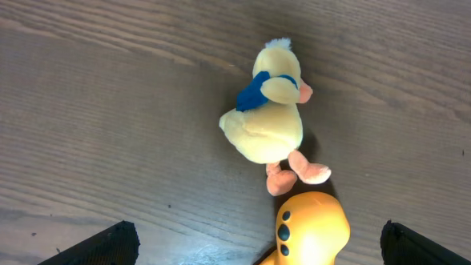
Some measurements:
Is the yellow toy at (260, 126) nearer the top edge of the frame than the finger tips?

Yes.

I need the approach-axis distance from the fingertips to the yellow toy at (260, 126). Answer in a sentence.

Along the tool axis, the yellow toy at (260, 126) sits beyond the tool tip by 135 millimeters.

